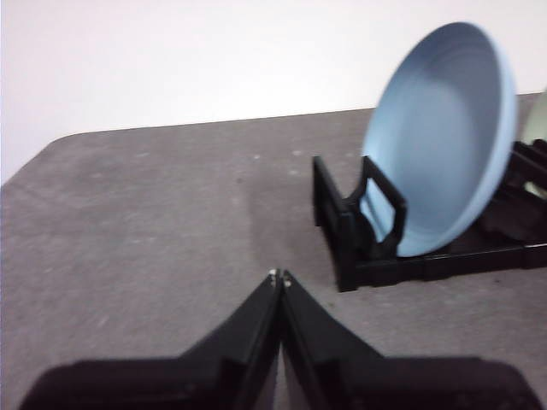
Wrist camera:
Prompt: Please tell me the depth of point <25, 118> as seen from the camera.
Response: approx. 728 millimetres

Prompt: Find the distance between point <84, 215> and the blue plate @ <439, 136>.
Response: approx. 409 millimetres

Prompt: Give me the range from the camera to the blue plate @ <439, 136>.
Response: approx. 353 millimetres

